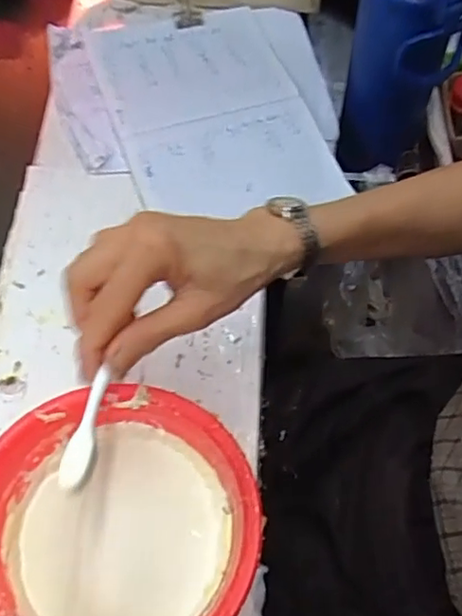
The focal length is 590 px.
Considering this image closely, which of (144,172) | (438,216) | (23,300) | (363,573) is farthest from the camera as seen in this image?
(144,172)

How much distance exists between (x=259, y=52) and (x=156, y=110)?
0.525 ft

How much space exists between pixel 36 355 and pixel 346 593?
13.05 inches

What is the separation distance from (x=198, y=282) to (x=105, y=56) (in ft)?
1.430

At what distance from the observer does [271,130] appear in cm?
63.8

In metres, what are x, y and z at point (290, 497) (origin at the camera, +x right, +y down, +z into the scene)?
(0.055, 0.175, 0.538)

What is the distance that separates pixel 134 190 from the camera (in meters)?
0.610

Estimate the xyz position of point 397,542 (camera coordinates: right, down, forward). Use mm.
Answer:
(133, 188, 460)

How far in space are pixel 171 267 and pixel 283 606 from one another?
335 millimetres

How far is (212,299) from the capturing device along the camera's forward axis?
355mm

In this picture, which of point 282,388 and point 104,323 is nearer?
point 104,323

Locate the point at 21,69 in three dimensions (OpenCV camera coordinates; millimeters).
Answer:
(-243, -277, 719)

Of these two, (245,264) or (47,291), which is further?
(47,291)

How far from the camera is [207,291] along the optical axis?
35.5cm

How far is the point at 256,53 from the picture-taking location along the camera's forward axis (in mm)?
707

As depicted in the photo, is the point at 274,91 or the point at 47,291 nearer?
the point at 47,291

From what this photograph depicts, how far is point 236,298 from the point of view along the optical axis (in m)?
0.360

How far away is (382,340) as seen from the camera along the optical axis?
2.376 ft

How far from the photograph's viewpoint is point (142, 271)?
34.3 centimetres

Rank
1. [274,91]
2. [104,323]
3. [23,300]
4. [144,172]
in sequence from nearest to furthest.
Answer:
[104,323] → [23,300] → [144,172] → [274,91]

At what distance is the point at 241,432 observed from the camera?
1.621 feet

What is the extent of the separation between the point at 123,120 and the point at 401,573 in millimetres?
512

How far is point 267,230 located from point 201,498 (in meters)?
0.215
